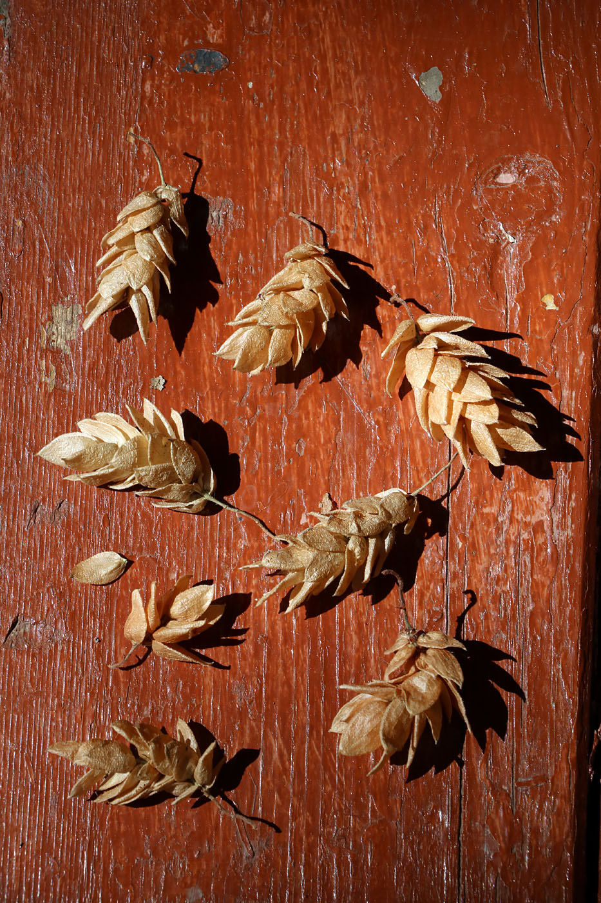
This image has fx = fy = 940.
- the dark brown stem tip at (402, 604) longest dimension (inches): 0.6
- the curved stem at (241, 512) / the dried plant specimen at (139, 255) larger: dried plant specimen
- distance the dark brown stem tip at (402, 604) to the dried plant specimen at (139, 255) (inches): 3.7
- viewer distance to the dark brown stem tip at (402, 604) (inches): 7.7
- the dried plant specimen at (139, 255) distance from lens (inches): 7.9
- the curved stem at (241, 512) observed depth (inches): 7.9
